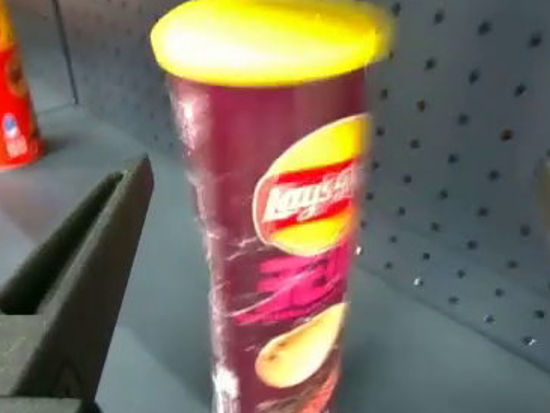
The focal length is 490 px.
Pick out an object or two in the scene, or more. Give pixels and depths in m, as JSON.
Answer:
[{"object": "back can", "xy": [273, 219], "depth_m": 0.147}]

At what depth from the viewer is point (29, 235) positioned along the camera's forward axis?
38.3cm

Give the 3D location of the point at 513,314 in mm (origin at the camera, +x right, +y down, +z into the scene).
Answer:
(146, 66, 298)

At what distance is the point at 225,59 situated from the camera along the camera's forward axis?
0.396ft

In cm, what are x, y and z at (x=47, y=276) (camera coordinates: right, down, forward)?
(-4.0, 1.2, 8.9)

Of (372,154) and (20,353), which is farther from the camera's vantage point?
(372,154)

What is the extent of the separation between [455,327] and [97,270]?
28.1 cm

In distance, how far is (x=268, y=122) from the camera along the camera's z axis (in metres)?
0.128

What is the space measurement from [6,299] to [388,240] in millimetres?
289

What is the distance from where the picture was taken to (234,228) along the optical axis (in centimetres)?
15.2

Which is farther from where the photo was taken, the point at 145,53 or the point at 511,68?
the point at 145,53

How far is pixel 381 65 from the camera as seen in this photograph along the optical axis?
0.969 feet

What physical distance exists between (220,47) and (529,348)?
275 millimetres

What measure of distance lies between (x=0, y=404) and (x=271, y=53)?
0.089 metres

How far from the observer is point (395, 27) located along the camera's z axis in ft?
0.915

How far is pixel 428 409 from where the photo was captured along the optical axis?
0.272 m

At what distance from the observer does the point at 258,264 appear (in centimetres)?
15.8

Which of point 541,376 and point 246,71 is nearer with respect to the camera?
point 246,71
